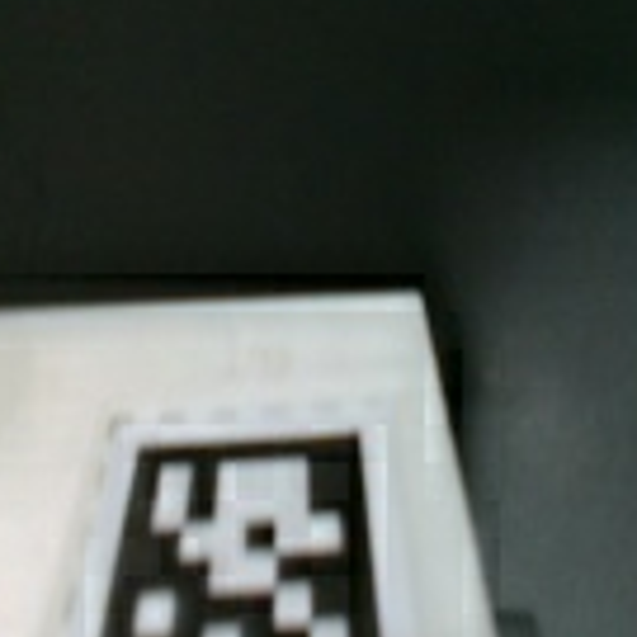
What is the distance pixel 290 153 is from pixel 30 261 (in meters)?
0.03

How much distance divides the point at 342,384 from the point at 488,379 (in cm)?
2.3

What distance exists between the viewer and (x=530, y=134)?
0.08 metres

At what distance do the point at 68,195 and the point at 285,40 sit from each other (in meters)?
0.03

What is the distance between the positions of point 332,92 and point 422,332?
17 millimetres

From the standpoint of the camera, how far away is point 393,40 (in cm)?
7.8

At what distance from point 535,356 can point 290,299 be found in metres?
0.03

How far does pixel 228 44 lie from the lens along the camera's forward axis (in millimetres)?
78

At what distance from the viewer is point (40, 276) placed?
0.08 metres

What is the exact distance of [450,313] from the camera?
8.6 centimetres

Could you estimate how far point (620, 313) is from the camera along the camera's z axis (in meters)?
0.09

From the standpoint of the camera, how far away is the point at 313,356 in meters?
0.08

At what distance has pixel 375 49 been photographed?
0.08m

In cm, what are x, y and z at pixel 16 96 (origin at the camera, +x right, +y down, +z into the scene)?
(-3.2, -1.3, 7.9)

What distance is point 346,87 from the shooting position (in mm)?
79

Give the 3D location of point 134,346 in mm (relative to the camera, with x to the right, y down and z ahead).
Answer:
(-19, 2, 79)

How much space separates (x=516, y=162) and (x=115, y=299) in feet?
0.15

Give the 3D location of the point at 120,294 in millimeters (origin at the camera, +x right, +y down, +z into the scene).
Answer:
(-22, -2, 84)
